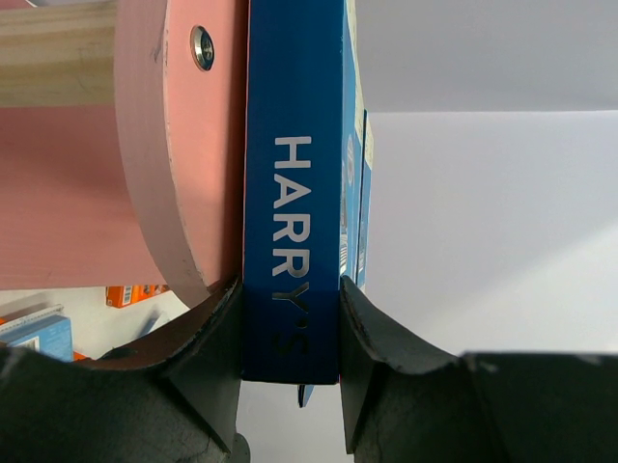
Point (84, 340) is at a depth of 55 centimetres.
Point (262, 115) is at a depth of 13 centimetres.
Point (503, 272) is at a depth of 82 centimetres.
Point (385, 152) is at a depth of 85 centimetres.
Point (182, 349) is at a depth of 8 centimetres.
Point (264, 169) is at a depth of 13 centimetres.
